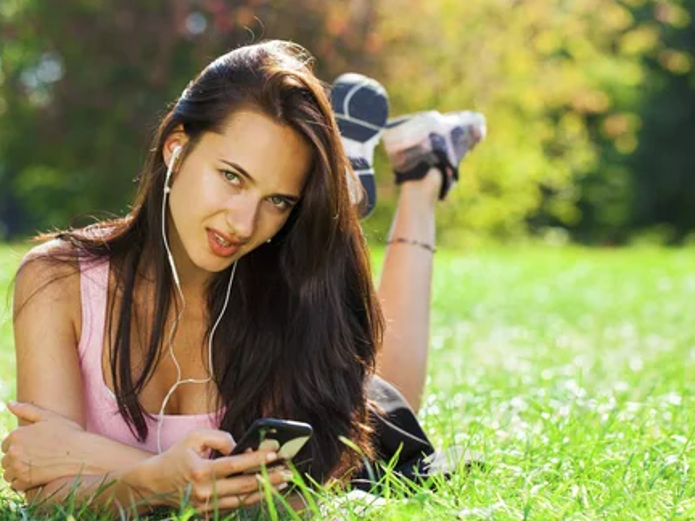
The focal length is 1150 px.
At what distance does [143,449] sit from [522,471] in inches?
36.6

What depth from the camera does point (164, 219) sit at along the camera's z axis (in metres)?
2.87

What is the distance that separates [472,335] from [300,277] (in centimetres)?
330

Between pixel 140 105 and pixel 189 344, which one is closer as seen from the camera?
pixel 189 344

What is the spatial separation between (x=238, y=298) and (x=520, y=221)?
18.0 metres

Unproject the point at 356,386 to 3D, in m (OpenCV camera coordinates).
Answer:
(0.02, 0.32, 2.94)

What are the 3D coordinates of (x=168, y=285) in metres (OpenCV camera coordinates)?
(-0.46, 0.06, 2.93)

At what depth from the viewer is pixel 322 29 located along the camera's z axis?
13.2m

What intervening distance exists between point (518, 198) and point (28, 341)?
15652 millimetres

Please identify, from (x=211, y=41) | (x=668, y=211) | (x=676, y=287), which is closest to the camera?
(x=676, y=287)

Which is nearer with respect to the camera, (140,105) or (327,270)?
(327,270)

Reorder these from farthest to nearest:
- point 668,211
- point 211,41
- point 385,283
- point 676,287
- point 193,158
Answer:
point 668,211, point 211,41, point 676,287, point 385,283, point 193,158

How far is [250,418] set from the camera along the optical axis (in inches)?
113

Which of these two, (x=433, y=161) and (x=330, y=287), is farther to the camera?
(x=433, y=161)

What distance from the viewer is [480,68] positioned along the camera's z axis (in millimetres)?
14945

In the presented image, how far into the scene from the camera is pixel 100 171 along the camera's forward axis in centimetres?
1448

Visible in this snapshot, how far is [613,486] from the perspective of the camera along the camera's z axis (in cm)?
267

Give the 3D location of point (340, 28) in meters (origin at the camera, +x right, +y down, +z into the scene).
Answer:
(-0.08, -2.64, 13.09)

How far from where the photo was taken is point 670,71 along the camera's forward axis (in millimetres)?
21600

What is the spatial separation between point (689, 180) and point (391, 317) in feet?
61.6

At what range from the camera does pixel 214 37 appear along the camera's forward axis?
13.5 metres

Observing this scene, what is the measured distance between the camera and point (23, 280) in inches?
110

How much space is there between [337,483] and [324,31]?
36.0 feet
